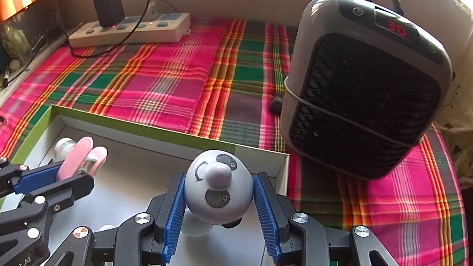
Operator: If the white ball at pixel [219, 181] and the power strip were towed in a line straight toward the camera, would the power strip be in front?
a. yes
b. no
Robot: b.
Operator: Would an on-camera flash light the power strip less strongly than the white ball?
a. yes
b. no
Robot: a.
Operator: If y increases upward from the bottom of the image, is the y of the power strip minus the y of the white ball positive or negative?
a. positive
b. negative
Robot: a.
